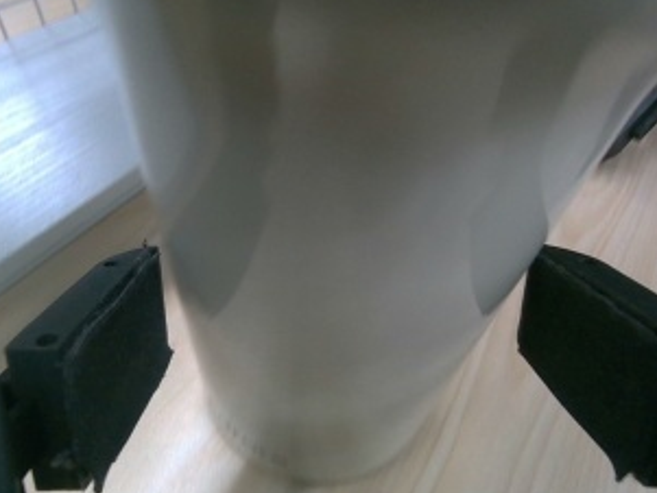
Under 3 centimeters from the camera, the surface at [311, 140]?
no

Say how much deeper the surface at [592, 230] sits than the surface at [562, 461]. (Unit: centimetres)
It's 8 centimeters deeper.

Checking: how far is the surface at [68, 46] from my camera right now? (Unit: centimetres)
I'd estimate 31 centimeters.

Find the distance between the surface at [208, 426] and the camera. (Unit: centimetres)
16 centimeters, roughly.

